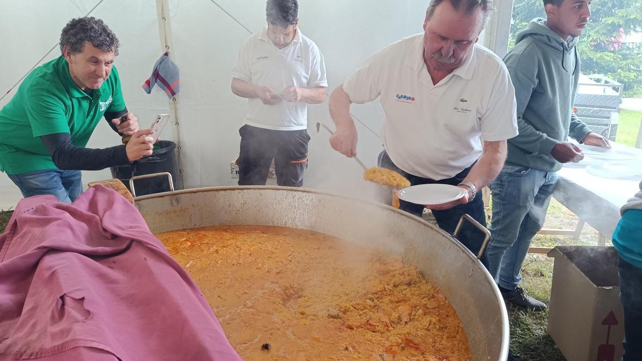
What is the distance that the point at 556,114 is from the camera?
7.90ft

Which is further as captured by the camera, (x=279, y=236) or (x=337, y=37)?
(x=337, y=37)

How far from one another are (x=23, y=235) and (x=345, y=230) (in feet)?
4.63

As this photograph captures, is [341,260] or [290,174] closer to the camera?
[341,260]

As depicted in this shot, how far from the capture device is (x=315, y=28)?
3943 millimetres

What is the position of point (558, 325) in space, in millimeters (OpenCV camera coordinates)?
(1380, 847, 2344)

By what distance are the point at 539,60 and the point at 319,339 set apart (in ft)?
6.51

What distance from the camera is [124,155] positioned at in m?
1.99

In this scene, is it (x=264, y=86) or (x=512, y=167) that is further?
(x=264, y=86)

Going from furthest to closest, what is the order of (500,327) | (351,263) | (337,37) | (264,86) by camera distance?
(337,37), (264,86), (351,263), (500,327)

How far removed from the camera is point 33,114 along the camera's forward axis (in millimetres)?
2059

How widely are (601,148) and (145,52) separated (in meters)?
4.10

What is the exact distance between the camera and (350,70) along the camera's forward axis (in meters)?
4.04

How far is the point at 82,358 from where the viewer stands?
781 mm

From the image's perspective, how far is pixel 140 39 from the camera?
411cm

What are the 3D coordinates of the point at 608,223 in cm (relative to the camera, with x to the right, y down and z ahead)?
(146, 22, 204)

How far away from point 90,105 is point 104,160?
57 cm

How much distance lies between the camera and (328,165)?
14.3 ft

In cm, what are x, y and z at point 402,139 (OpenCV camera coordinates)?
(43, -22, 211)

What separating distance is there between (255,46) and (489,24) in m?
2.05

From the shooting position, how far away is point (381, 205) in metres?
2.00

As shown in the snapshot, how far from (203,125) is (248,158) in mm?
1214

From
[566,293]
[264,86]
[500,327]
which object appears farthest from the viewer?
[264,86]
